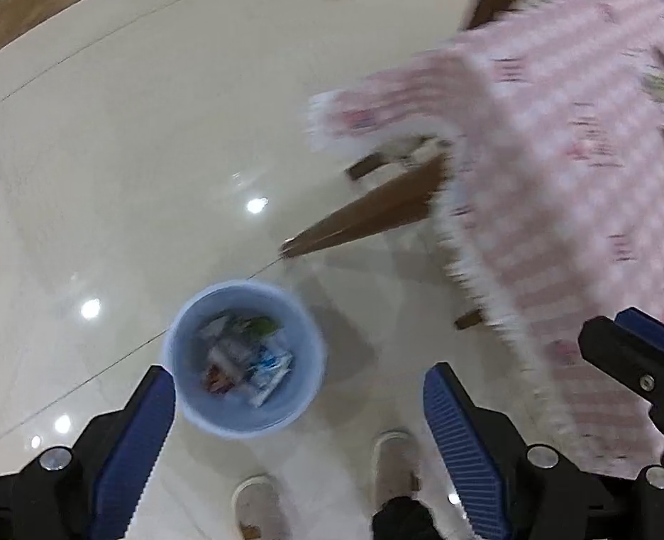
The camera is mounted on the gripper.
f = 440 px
depth to the bench at pixel (615,191):
27 cm
farther of pixel (483,207) and pixel (183,14):
pixel (183,14)
farther from viewpoint the glossy cream tiled floor at pixel (13,219) vs pixel (513,166):
the glossy cream tiled floor at pixel (13,219)
